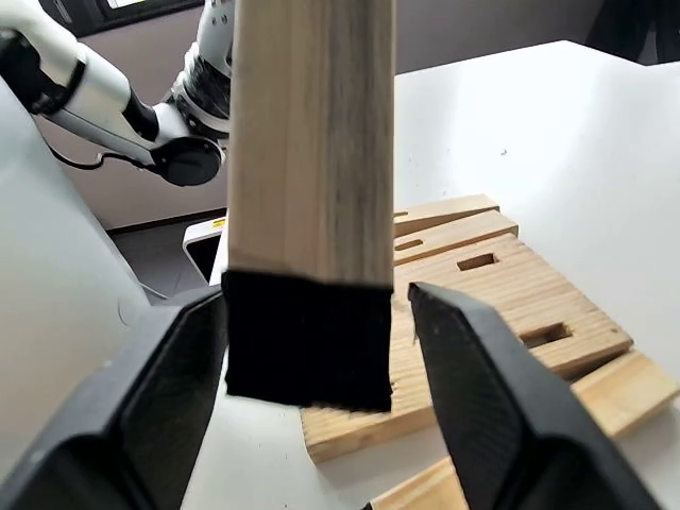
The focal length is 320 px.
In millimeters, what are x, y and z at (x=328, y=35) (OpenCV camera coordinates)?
(-1, -63, 86)

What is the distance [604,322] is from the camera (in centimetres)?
21.1

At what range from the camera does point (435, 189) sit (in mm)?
407

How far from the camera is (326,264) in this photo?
0.297 feet

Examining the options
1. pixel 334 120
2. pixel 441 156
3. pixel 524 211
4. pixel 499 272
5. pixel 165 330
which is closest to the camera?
pixel 165 330

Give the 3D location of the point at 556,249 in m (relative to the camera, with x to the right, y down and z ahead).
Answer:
(0.209, -0.023, 0.304)

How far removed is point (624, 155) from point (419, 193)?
0.792 feet

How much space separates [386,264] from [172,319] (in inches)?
2.17

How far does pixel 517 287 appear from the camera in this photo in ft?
0.813

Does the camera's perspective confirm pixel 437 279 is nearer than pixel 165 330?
No

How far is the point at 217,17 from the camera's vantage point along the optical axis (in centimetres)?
25.8

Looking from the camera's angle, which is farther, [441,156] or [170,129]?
[441,156]

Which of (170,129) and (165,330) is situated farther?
(170,129)

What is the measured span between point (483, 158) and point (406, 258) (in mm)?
231

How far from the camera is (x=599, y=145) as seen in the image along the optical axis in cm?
40.4

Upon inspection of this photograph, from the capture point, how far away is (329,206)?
9.3cm

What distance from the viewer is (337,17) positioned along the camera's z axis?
0.085m

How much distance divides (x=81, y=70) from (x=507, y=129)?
1.676 feet

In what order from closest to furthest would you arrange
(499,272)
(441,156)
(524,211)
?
(499,272)
(524,211)
(441,156)

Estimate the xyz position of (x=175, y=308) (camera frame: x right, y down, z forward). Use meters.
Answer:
(-0.036, 0.008, 0.074)

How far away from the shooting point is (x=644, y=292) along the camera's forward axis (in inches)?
10.03

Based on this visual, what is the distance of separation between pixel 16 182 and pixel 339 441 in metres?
0.254

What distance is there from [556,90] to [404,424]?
0.604 meters
